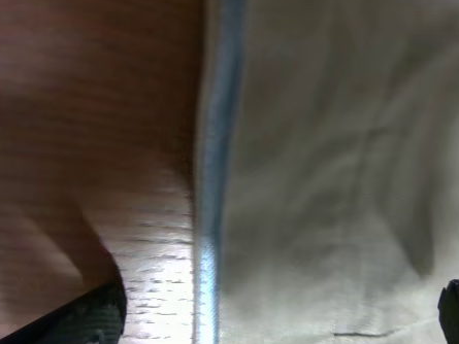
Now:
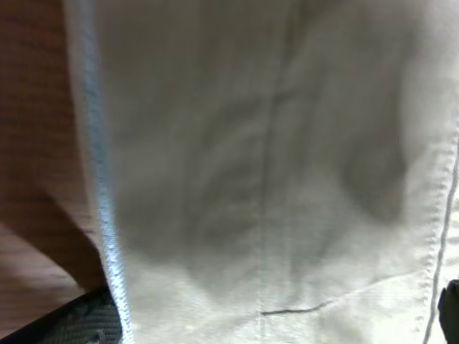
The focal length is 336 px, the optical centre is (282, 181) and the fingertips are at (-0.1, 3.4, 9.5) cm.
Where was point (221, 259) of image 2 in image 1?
[303, 279]
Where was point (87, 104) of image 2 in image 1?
[206, 131]
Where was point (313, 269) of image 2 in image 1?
[385, 296]
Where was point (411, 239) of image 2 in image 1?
out of view
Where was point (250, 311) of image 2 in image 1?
[323, 331]
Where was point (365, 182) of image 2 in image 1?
[437, 216]
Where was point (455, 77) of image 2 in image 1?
out of view
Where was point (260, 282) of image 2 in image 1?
[336, 304]
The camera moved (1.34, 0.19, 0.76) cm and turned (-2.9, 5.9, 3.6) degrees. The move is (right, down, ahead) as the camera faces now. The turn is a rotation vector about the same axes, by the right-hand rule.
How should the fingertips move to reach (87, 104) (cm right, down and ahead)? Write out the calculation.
Same point in image 1: (206, 131)
Lens distortion: small
With the camera's turn undone = (206, 131) rotated by (2.9, -5.9, -3.6) degrees = (164, 118)
Parallax in x = 164 - 87 = 77 px
Pixels from centre = 164 - 282 = -118 px
Depth = (focal length * move right - pixels from centre * move ahead) / parallax = (336 * 1.34 - (-118) * 0.76) / 77 = (450.24 - (-89.68)) / 77 = 539.92 / 77 = 7.0 cm
Right of the camera = (x - centre x) * depth / focal length = (87 - 282) * 7.0 / 336 = -4.1 cm
Down from the camera = (y - centre y) * depth / focal length = (104 - 181) * 7.0 / 336 = -1.6 cm
Offset = (right, down, depth) - fingertips = (-4.1, -1.6, 7.0) - (-0.1, 3.4, 9.5) = (-4.0, -5.0, -2.5) cm
Would the fingertips close on that exact spot? no
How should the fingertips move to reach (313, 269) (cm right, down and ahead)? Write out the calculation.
Same point in image 1: (385, 296)
Lens distortion: small
With the camera's turn undone = (385, 296) rotated by (2.9, -5.9, -3.6) degrees = (353, 269)
Parallax in x = 353 - 313 = 40 px
Pixels from centre = 353 - 282 = 71 px
Depth = (focal length * move right - pixels from centre * move ahead) / parallax = (336 * 1.34 - 71 * 0.76) / 40 = (450.24 - 53.96) / 40 = 396.28 / 40 = 9.9 cm
Right of the camera = (x - centre x) * depth / focal length = (313 - 282) * 9.9 / 336 = 0.9 cm
Down from the camera = (y - centre y) * depth / focal length = (269 - 181) * 9.9 / 336 = 2.6 cm
Offset = (right, down, depth) - fingertips = (0.9, 2.6, 9.9) - (-0.1, 3.4, 9.5) = (1.0, -0.8, 0.4) cm
Would the fingertips close on that exact spot? maybe
